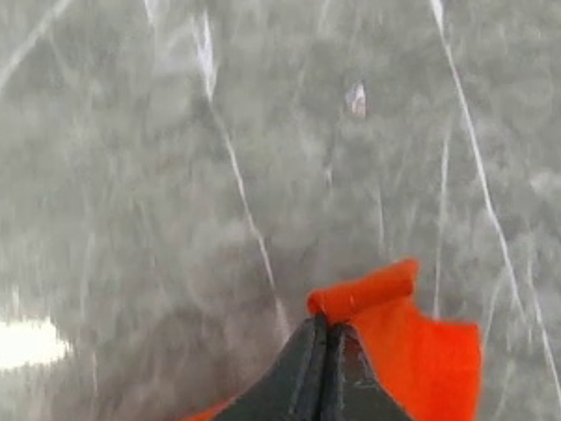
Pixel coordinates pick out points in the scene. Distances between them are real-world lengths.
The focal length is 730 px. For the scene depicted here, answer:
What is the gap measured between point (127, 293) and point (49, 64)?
0.084 m

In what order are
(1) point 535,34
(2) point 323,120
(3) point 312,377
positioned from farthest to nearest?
(1) point 535,34, (2) point 323,120, (3) point 312,377

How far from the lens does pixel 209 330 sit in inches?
10.35

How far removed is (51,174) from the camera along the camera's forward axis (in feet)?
0.852

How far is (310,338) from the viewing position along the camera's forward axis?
13.3cm

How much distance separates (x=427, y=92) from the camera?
11.67 inches

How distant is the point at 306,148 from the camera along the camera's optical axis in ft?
0.924

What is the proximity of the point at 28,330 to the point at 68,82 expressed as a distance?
0.283 ft

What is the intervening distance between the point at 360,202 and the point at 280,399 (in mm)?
187

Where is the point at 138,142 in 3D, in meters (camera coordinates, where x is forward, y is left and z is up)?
(0.268, 0.049, 0.024)

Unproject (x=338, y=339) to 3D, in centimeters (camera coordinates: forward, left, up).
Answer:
(13.3, -1.1, -2.4)

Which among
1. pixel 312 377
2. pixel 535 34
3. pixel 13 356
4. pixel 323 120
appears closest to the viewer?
pixel 312 377

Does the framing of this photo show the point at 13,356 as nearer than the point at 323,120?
Yes

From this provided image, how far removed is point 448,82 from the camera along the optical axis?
0.982ft

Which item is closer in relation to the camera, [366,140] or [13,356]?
[13,356]

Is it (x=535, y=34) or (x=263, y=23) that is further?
(x=535, y=34)

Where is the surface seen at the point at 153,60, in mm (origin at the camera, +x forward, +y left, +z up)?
(274, 45, 54)

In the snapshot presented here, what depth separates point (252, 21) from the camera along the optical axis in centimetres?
28.4

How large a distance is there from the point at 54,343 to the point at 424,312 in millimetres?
135

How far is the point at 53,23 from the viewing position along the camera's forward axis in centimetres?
26.8

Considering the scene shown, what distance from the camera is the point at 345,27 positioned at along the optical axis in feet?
0.960

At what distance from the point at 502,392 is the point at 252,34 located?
17.2 centimetres

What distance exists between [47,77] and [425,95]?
143mm
